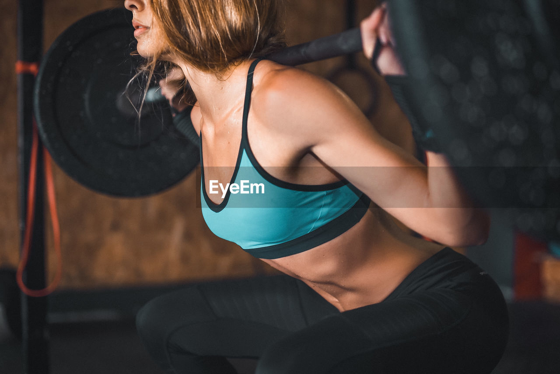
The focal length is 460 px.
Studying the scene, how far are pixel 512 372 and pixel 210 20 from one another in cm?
168

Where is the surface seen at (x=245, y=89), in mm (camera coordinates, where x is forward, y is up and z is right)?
(822, 172, -61)

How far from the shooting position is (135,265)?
7.92 ft

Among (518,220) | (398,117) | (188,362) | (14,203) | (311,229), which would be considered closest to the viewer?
(518,220)

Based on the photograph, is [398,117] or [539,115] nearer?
[539,115]

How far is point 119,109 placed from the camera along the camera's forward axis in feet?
4.31

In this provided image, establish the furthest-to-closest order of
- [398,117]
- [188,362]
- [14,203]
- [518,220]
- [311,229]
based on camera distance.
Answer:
1. [398,117]
2. [14,203]
3. [188,362]
4. [311,229]
5. [518,220]

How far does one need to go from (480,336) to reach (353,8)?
183 cm

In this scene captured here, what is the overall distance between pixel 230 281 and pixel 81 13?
1.83 metres

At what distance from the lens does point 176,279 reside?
8.11 feet

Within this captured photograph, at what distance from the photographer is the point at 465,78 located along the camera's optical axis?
0.53 m

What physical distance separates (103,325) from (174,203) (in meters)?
0.69

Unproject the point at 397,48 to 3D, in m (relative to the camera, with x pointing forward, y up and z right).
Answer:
(0.54, 0.16, 0.14)

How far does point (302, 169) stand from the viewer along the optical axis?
2.57 ft

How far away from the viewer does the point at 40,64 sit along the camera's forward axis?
1.31m

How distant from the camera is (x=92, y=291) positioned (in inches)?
91.0

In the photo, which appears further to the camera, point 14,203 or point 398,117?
point 398,117

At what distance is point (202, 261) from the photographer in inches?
98.7

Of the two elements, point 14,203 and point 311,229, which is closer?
point 311,229

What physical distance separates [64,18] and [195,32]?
6.02ft

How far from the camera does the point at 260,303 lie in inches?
40.9

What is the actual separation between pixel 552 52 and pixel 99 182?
1.12 meters

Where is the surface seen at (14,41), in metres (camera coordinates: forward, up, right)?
(2.25, 0.71, -1.29)
